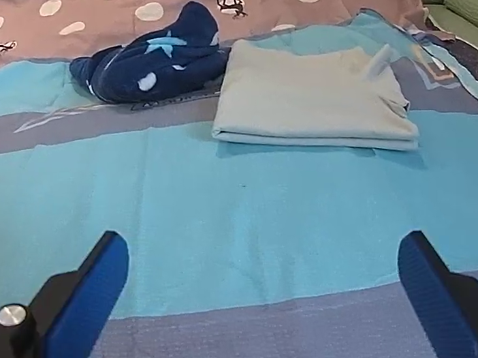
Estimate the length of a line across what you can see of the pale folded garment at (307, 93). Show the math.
Physical span ≈ 22.3 cm
Edges: (221, 90), (405, 98)
Span in pixels = √((405 - 221)² + (98 - 90)²) = 184 px
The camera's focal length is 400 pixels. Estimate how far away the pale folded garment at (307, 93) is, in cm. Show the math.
Depth = focal length · physical span / span in pixels = 400 · 22.3 / 184 = 48.5 cm
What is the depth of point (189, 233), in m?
0.32
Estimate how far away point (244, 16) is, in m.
0.92
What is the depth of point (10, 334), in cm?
6.0
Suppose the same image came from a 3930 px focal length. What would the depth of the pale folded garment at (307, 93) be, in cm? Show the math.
Depth = focal length · physical span / span in pixels = 3930 · 22.3 / 184 = 476.3 cm
